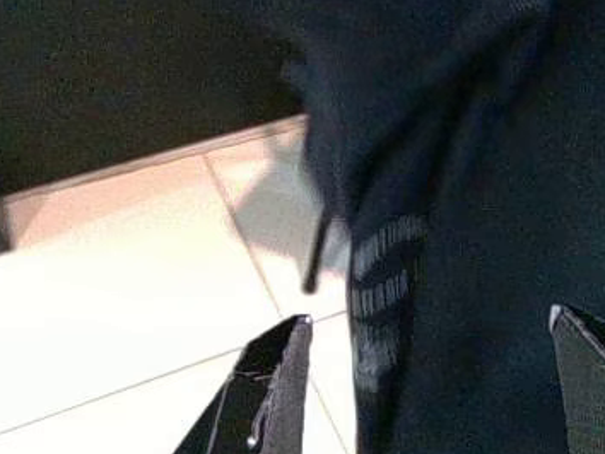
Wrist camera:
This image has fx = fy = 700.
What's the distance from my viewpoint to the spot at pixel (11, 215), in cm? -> 110.0 cm.
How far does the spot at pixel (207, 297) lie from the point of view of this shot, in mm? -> 1003 mm.
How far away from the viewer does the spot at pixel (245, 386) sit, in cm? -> 8.9 cm.
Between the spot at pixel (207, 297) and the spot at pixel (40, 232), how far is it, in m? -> 0.285 m.
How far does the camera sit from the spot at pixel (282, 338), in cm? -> 10.6 cm.
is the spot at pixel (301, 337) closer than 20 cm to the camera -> Yes.
